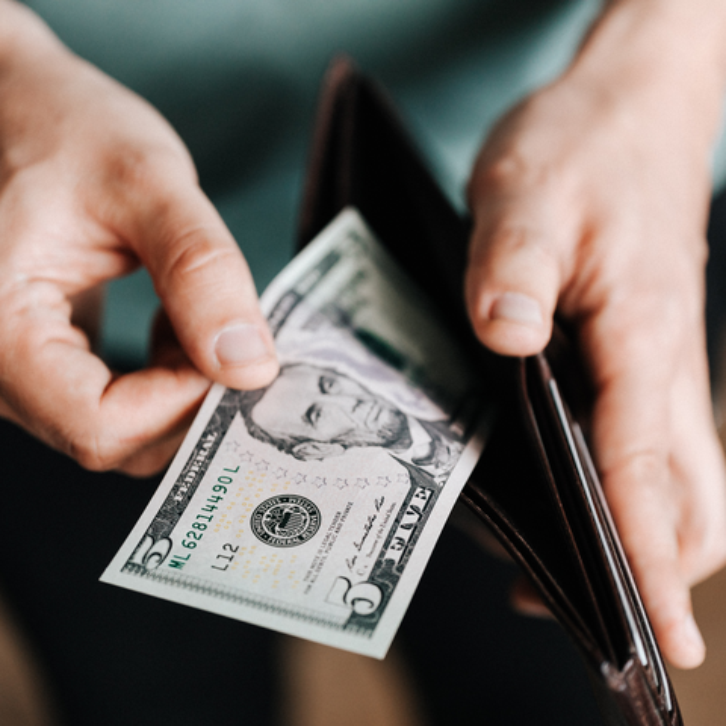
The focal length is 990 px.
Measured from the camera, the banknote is 0.244m away.
